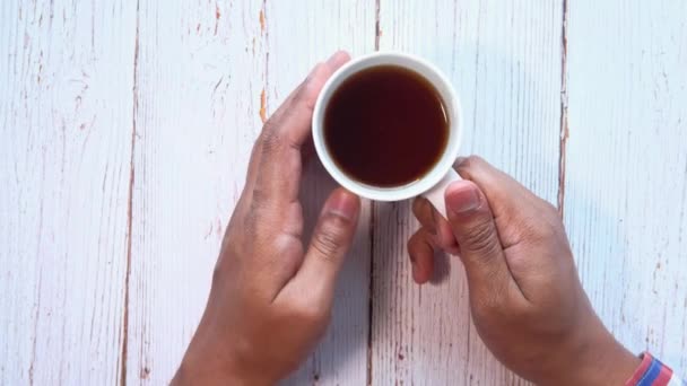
- the white ceramic cup or the spot at pixel [497, 114] nearer to camera
- the white ceramic cup
- How much distance separates the camera from the spot at pixel [174, 58] in metres? Roughly is fine.
- 0.57 m
- Camera-to-spot at pixel [580, 215] range in metres? Roughly is fine.
- 0.56 m
- Tell me how far into the scene the spot at pixel [521, 29] sits, measured from the camera. (in metres) Roughly is fine.
- 0.56 m
